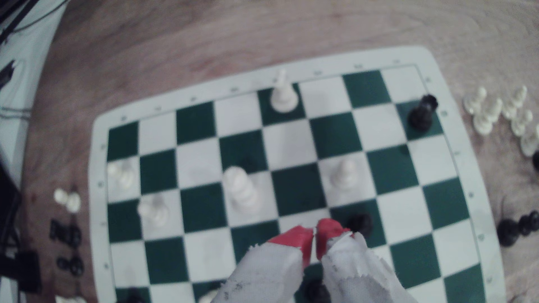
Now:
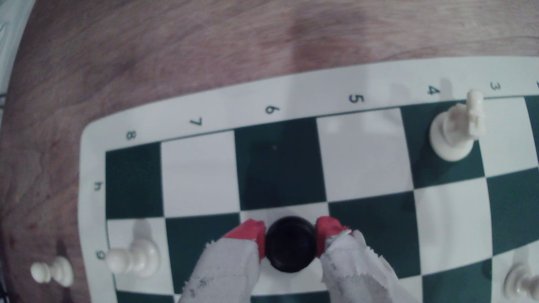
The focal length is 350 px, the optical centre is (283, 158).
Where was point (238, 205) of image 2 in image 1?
[176, 145]
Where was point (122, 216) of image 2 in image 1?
[116, 160]
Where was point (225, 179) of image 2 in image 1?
[171, 134]
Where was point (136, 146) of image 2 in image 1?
[126, 124]
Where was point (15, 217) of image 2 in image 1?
[39, 180]
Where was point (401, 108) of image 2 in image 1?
[259, 92]
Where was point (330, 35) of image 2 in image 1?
[226, 62]
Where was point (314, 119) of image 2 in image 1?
[215, 102]
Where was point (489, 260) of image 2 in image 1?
[320, 165]
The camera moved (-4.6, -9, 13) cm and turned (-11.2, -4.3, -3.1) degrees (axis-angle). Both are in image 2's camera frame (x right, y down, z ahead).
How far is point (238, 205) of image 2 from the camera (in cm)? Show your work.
In image 1: (176, 145)
Lens distortion: small
Without the rotation = (176, 145) rotated by (11.2, 4.3, 3.1) degrees = (204, 71)
Shift in y = 71 - 205 = -134 px
Pixels from centre = 71 - 158 = -87 px
Depth = (focal length * move down - pixels from centre * move ahead) / shift = (350 * (-9) - (-87) * 13) / (-134) = (-3150 - (-1131)) / (-134) = -2019 / (-134) = 15.1 cm
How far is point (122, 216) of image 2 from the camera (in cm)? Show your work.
In image 1: (116, 160)
Lens distortion: too large to triangulate
Depth by eye ≈ 15.6 cm
